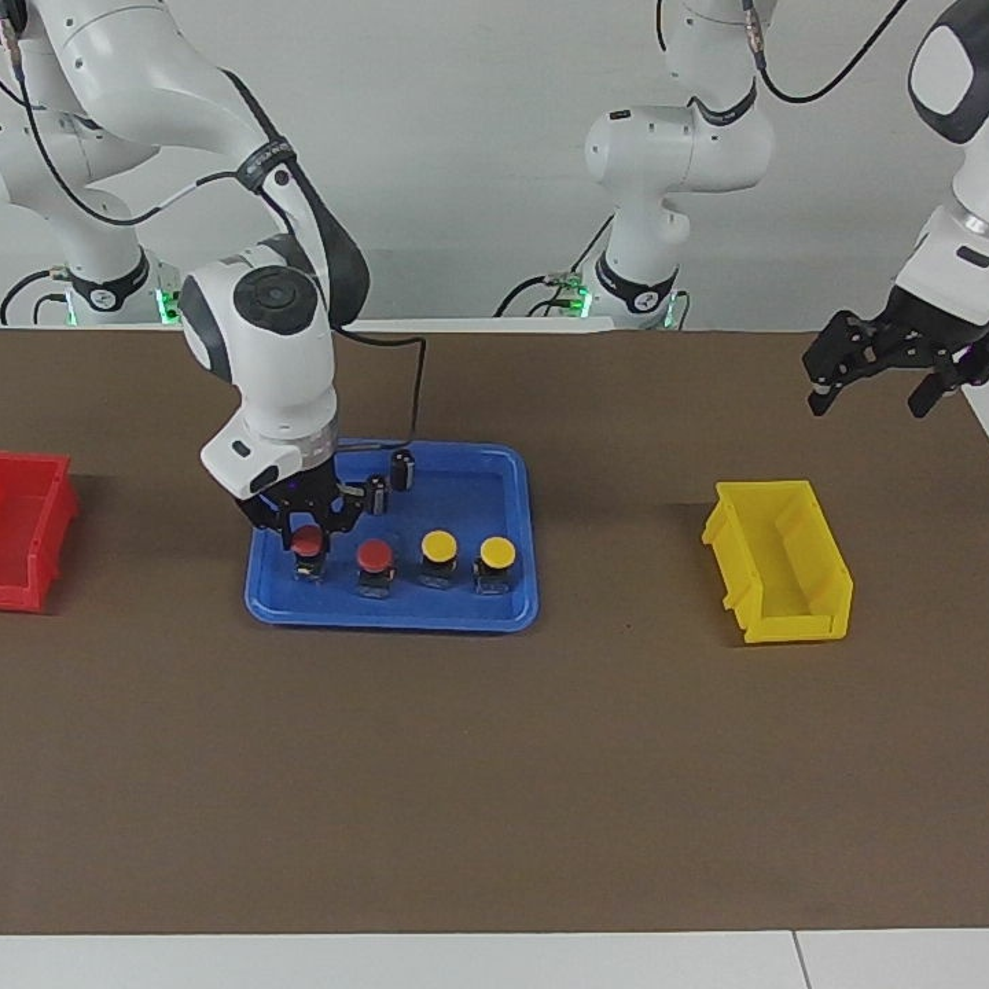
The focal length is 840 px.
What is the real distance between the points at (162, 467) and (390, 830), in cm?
53.5
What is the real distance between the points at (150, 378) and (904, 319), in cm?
89.7
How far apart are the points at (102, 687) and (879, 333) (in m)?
0.814
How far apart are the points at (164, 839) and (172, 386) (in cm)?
60.5
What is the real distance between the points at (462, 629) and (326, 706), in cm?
17.6
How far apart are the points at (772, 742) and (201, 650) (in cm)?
62.4
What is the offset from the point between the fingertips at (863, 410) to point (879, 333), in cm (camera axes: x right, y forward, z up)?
-3.6, -8.4, 5.3
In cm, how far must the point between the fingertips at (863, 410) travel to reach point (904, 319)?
12.3
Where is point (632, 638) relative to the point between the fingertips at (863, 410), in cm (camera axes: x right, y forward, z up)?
-14.1, 21.2, -24.0
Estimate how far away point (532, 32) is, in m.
1.512
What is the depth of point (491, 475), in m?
1.093
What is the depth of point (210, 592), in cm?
98.9
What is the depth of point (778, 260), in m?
1.949
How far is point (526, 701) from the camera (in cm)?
91.9
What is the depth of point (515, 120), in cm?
164.6
